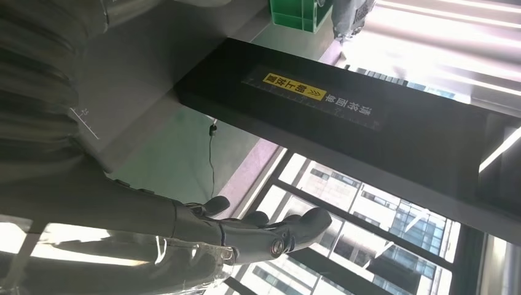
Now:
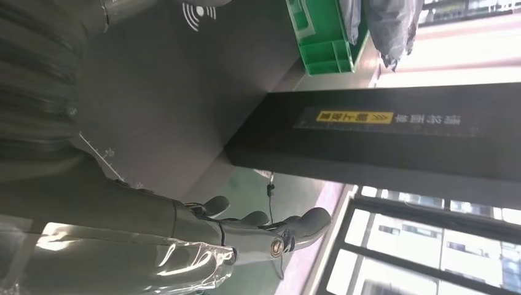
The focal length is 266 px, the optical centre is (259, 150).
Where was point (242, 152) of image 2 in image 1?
[191, 94]
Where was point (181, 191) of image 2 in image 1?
[126, 121]
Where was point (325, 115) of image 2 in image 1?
[272, 78]
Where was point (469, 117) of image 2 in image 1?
[377, 111]
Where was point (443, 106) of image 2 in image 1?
[364, 97]
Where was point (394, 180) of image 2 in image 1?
[308, 149]
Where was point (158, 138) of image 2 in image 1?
[107, 69]
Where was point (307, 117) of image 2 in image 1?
[256, 75]
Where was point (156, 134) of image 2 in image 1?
[105, 65]
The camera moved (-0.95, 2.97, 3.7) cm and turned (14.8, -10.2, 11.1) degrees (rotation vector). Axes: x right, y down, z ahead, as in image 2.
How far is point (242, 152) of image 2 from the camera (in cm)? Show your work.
Same point in image 1: (191, 94)
Lens distortion: small
Corrected for the turn = (191, 94) rotated by (-14.8, 10.2, -11.1) degrees = (238, 173)
Parallax in y = 173 - 152 = 21 px
Pixels from centre = 173 - 150 = 23 px
Depth = (focal length * move down - pixels from centre * move ahead) / parallax = (266 * 2.97 - 23 * 3.7) / 21 = (790.02 - 85.1) / 21 = 704.92 / 21 = 33.6 cm
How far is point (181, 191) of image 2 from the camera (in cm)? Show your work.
Same point in image 1: (126, 121)
Lens distortion: small
Corrected for the turn = (126, 121) rotated by (-14.8, 10.2, -11.1) degrees = (183, 210)
Parallax in y = 210 - 191 = 19 px
Pixels from centre = 210 - 150 = 60 px
Depth = (focal length * move down - pixels from centre * move ahead) / parallax = (266 * 2.97 - 60 * 3.7) / 19 = (790.02 - 222) / 19 = 568.02 / 19 = 29.9 cm
